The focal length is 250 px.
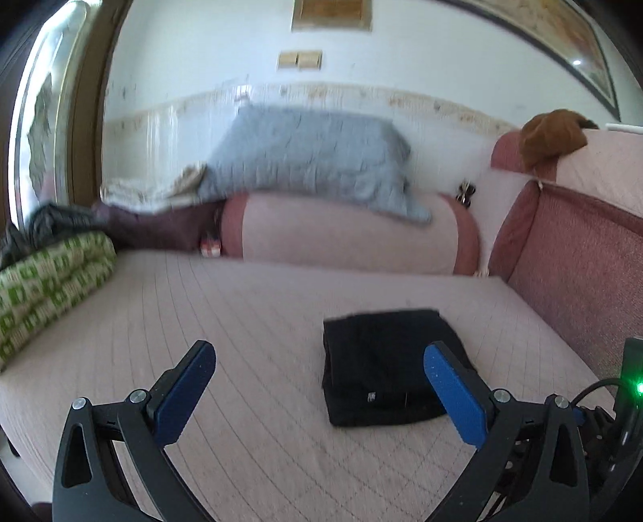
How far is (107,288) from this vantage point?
0.441 m

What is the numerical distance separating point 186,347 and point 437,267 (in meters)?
0.657

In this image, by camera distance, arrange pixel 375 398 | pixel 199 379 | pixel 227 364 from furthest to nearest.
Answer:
pixel 227 364
pixel 375 398
pixel 199 379

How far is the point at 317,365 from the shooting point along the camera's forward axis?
33.7 centimetres

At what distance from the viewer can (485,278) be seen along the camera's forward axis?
649 millimetres

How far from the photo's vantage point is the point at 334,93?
75.6 centimetres

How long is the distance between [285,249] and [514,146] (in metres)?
0.900

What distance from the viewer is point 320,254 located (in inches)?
26.84

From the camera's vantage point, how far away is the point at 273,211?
0.675 meters

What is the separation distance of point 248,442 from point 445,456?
0.716ft

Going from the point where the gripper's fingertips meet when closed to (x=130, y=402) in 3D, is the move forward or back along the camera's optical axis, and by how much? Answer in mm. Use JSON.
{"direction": "back", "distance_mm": 76}

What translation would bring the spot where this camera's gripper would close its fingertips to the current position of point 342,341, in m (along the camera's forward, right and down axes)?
(0.191, 0.030, 0.062)

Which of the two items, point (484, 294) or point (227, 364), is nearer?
point (227, 364)

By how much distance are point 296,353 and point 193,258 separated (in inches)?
18.27

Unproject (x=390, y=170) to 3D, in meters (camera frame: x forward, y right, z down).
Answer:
(0.600, 0.187, -0.262)

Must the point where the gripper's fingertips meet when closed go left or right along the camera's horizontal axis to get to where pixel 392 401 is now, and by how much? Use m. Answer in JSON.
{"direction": "right", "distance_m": 0.083}

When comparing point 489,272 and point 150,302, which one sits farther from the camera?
point 489,272

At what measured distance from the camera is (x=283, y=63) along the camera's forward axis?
71.3cm

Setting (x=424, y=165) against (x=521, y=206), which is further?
(x=424, y=165)

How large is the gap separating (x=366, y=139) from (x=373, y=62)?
0.423m

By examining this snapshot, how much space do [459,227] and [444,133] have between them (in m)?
0.423

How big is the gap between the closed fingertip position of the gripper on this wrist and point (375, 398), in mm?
177

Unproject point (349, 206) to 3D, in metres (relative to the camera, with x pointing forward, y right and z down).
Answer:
(0.664, 0.080, -0.174)

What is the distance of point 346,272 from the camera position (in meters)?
0.651

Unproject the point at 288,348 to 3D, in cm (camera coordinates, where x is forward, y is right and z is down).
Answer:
(36.5, -4.9, 12.2)

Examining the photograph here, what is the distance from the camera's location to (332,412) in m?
0.241

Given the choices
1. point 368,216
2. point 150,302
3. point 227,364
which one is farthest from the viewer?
point 368,216
